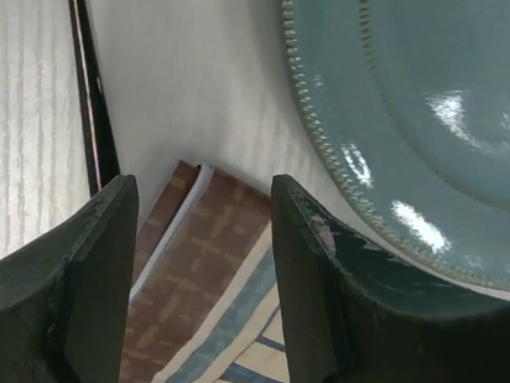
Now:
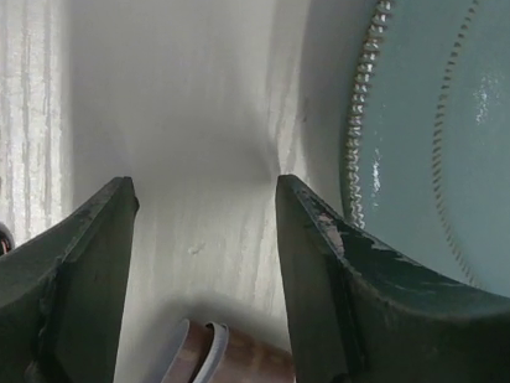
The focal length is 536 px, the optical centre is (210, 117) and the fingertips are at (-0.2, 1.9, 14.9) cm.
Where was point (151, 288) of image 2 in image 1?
[144, 132]
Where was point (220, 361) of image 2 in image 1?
[205, 188]
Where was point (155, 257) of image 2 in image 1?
[144, 102]
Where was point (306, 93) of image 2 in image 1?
out of view
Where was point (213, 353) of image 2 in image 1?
[198, 184]
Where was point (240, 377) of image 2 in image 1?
[224, 203]
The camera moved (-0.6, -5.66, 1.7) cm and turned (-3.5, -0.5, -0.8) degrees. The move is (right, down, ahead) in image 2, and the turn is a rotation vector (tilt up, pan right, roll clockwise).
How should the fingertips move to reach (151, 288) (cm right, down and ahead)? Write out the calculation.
Match in image 1: (144, 132)
Lens distortion: small
Without the rotation = (144, 132) rotated by (3.5, 0.5, 0.8) degrees = (149, 98)
Parallax in y = 98 - 288 = -190 px
Pixels from centre = 98 - 117 = -19 px
Depth = (focal length × move down - pixels from centre × move ahead) / parallax = (536 × (-5.66) - (-19) × 1.7) / (-190) = (-3033.76 - (-32.3)) / (-190) = -3001.46 / (-190) = 15.8 cm
Right of the camera = (x - centre x) × depth / focal length = (151 - 210) × 15.8 / 536 = -1.7 cm
Down from the camera = (y - centre y) × depth / focal length = (288 - 117) × 15.8 / 536 = 5.0 cm
From the fingertips = (right, down, depth) - fingertips = (-1.7, 5.0, 15.8) - (-0.2, 1.9, 14.9) = (-1.5, 3.1, 0.9) cm
Is that point where the fingertips would close? no
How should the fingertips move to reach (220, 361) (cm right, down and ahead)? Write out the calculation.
Match in image 1: (205, 188)
Lens distortion: small
Without the rotation = (205, 188) rotated by (3.5, 0.5, 0.8) degrees = (209, 155)
Parallax in y = 155 - 361 = -206 px
Pixels from centre = 155 - 117 = 38 px
Depth = (focal length × move down - pixels from centre × move ahead) / parallax = (536 × (-5.66) - 38 × 1.7) / (-206) = (-3033.76 - 64.6) / (-206) = -3098.36 / (-206) = 15.0 cm
Right of the camera = (x - centre x) × depth / focal length = (220 - 210) × 15.0 / 536 = 0.3 cm
Down from the camera = (y - centre y) × depth / focal length = (361 - 117) × 15.0 / 536 = 6.8 cm
From the fingertips = (right, down, depth) - fingertips = (0.3, 6.8, 15.0) - (-0.2, 1.9, 14.9) = (0.5, 4.9, 0.1) cm
Is that point where the fingertips would close? no
